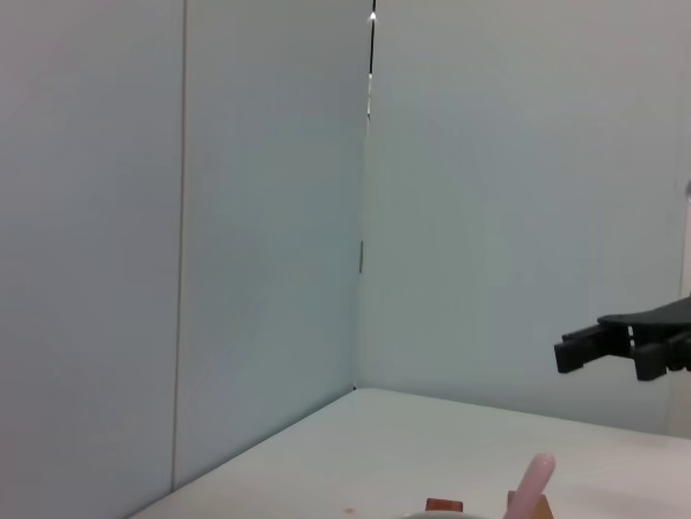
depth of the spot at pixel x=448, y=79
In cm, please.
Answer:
94 cm
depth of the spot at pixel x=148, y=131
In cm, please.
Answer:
55 cm
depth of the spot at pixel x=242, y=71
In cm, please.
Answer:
67 cm
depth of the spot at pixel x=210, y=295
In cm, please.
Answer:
65 cm
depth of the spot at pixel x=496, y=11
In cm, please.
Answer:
91 cm
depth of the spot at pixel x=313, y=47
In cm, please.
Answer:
81 cm
